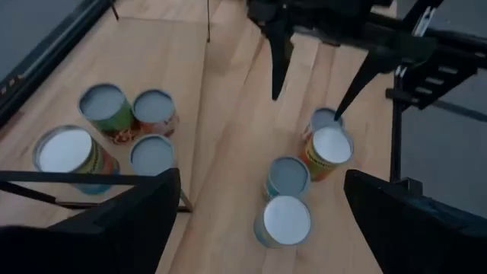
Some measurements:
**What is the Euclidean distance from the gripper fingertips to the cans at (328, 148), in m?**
0.303 m

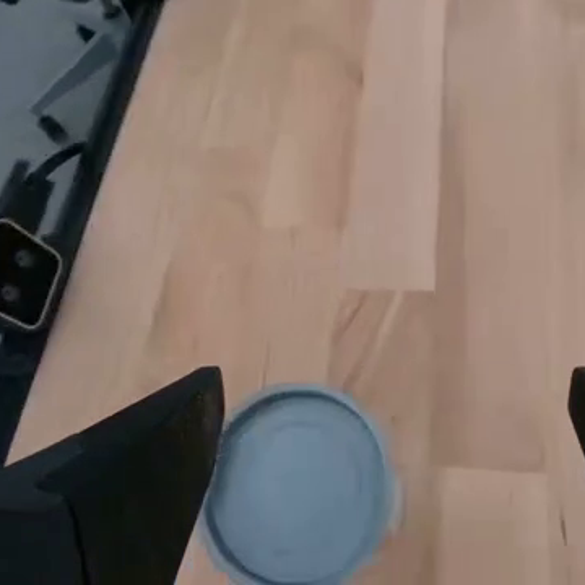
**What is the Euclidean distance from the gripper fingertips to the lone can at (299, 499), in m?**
0.074 m

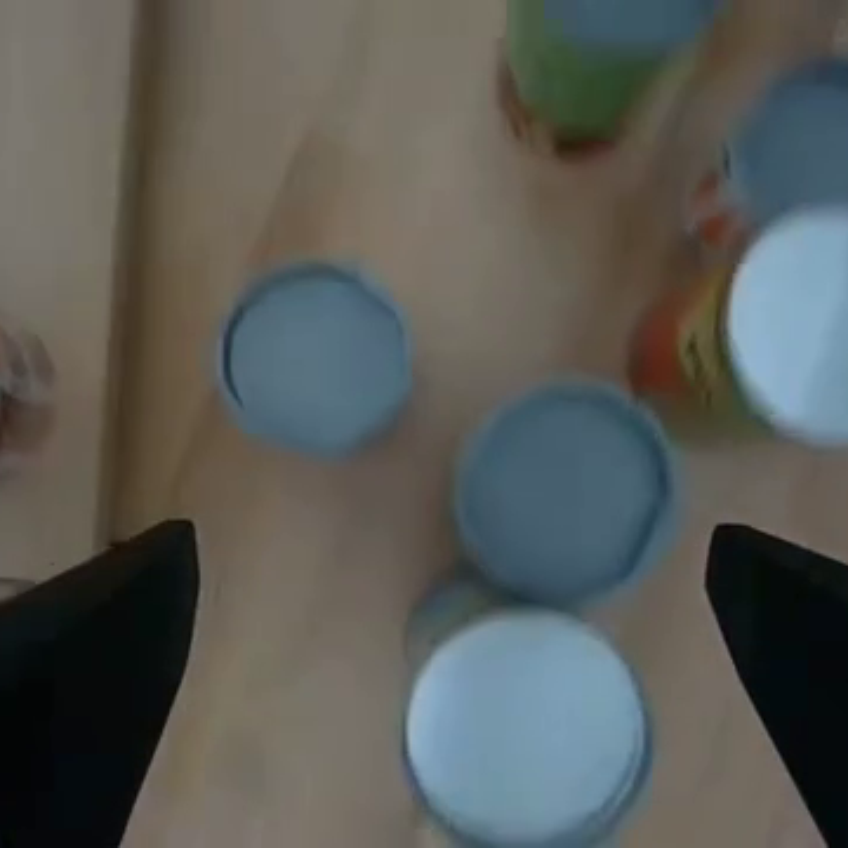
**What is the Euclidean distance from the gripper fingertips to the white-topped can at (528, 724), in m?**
0.120 m

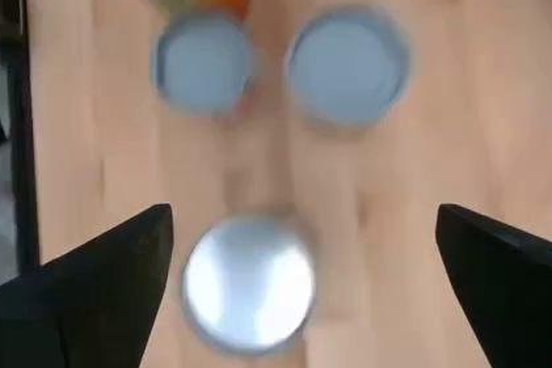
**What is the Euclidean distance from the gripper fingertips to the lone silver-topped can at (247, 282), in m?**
0.102 m

